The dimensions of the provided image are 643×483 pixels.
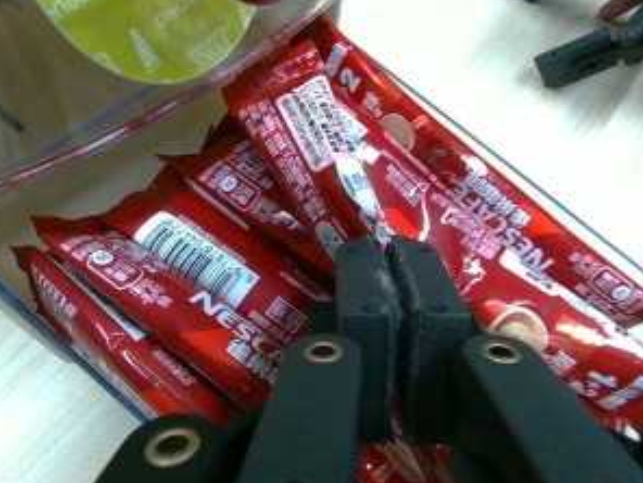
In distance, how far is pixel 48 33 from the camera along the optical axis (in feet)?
0.265

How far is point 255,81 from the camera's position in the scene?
11.4 cm

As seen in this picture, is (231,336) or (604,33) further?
(604,33)

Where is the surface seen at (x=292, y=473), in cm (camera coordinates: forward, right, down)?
(4.9, -0.3, 2.4)

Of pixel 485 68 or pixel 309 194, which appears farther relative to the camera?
pixel 485 68

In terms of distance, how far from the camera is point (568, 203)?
0.759 feet

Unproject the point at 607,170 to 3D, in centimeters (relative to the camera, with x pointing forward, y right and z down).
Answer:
(24.6, 15.4, -3.8)

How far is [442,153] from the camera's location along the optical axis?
149 millimetres

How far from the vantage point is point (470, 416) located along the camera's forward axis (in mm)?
67

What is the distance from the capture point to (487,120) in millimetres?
262

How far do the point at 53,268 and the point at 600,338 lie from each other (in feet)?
0.454

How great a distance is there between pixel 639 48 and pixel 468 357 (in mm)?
252

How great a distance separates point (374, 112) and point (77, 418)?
143 mm

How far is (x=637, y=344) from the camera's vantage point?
110 millimetres

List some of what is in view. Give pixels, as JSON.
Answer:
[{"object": "clear drawer", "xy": [44, 114]}]

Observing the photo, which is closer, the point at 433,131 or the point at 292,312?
the point at 292,312

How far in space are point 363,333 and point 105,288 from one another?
65mm

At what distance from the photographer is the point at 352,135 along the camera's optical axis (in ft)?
0.440
